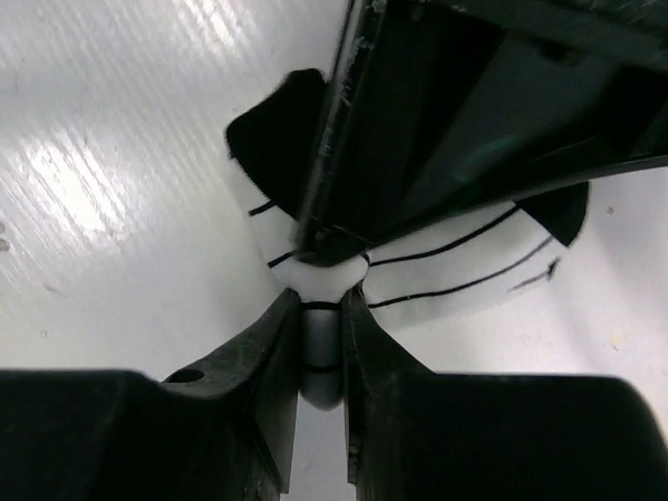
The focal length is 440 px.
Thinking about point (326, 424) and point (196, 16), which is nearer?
point (196, 16)

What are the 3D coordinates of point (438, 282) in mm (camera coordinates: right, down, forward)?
(40, 12, 166)

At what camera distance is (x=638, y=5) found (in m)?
0.065

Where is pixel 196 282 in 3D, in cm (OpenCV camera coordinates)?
(-4.6, 1.1, 14.7)

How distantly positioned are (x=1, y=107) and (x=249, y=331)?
10.3 cm

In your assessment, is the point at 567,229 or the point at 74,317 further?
the point at 567,229

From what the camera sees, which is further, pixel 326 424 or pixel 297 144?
pixel 326 424

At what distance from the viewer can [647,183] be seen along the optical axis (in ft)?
0.595

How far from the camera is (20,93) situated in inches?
5.10

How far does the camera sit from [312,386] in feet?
0.471

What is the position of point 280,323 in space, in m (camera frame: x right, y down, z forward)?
(-0.013, 0.018, 0.107)

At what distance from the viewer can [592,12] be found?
66 mm

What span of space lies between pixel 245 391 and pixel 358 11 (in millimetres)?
64

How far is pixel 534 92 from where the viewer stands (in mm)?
84

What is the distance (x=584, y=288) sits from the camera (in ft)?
0.594

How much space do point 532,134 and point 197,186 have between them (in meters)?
0.101

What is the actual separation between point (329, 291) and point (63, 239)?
0.085 metres

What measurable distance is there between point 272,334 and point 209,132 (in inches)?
3.00

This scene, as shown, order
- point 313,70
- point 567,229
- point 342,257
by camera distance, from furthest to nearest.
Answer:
point 567,229, point 313,70, point 342,257

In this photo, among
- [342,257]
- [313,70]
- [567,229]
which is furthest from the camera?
[567,229]

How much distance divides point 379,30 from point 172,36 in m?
0.090

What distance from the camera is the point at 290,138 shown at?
0.140m

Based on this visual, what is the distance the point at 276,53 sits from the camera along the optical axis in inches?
5.66
